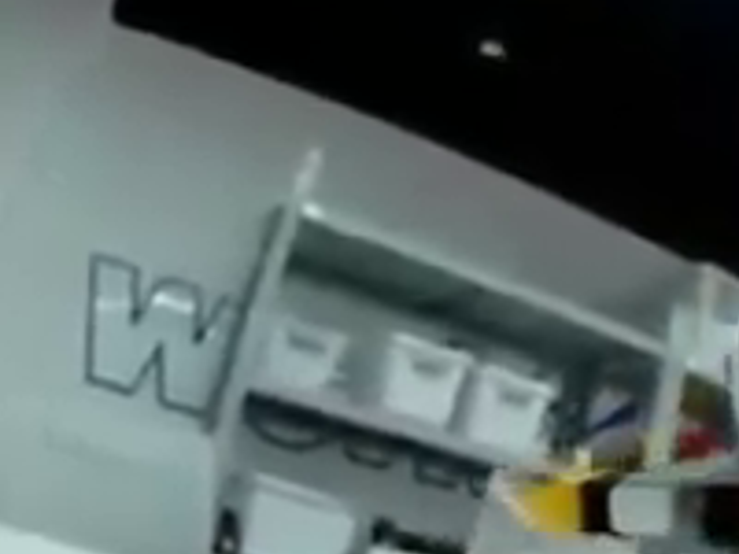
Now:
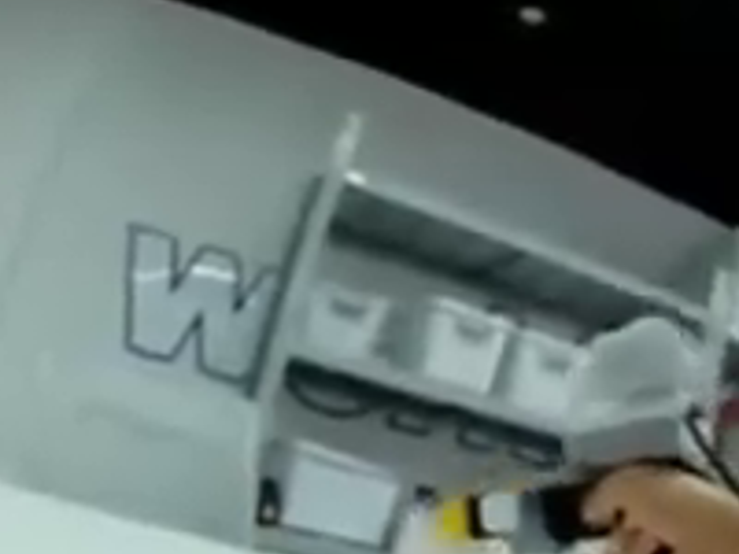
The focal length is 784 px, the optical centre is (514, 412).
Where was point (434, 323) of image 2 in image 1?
[392, 357]
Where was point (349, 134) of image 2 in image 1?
[309, 168]
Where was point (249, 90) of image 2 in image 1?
[212, 122]
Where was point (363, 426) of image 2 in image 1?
[322, 459]
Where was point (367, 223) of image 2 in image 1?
[326, 257]
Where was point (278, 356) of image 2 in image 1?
[237, 388]
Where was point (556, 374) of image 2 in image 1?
[516, 407]
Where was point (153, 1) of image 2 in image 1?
[120, 32]
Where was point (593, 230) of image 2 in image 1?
[551, 265]
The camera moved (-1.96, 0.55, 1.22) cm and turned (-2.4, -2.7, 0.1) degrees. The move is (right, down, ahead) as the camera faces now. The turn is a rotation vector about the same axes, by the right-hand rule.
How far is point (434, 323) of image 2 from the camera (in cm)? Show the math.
Match in image 1: (392, 357)
Lens distortion: small
Without the rotation = (392, 357) rotated by (2.4, 2.7, -0.1) degrees = (429, 325)
Disparity in x = 429 - 434 = -5 px, too small to triangulate
Depth by eye ≈ 244.0 cm
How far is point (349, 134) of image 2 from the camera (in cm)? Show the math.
Match in image 1: (309, 168)
Lens distortion: too large to triangulate
Depth by eye ≈ 236.7 cm
